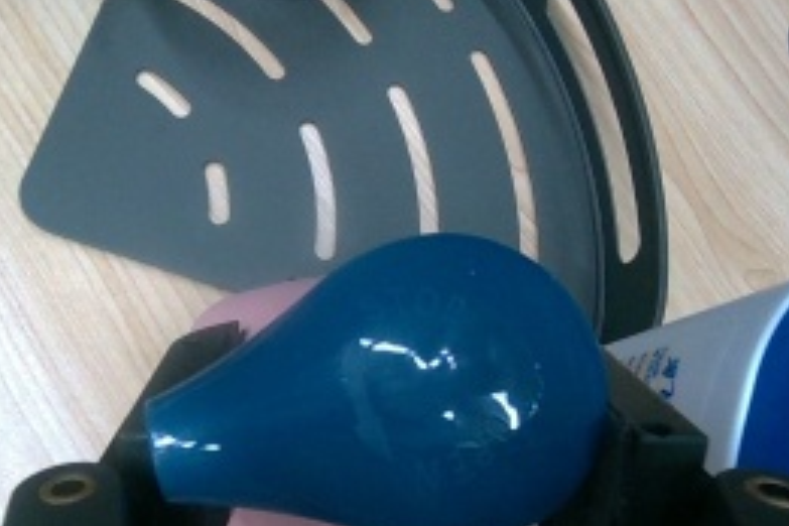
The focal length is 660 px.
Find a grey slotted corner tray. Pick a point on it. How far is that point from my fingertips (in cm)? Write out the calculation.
Where the fingertips would meet: at (365, 384), depth ~ 11.2 cm
Grey slotted corner tray: at (116, 176), depth ~ 23.9 cm
Forward = object depth - fingertip depth = 23.9 - 11.2 = 12.7 cm
Right of the fingertips ~ -8.1 cm
Down from the fingertips ~ -6.8 cm
Straight-line distance = sqrt(forward**2 + right**2 + down**2) = sqrt(12.7**2 + (-8.1)**2 + (-6.8)**2) = 16.5 cm
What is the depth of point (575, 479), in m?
0.08
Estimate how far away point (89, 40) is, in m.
0.25
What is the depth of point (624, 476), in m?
0.07
